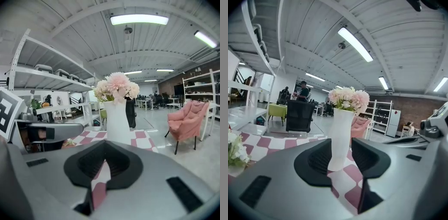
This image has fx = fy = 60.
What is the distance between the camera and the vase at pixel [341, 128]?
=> 0.21 m
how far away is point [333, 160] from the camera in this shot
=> 0.20 m
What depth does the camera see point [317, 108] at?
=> 5.26 m
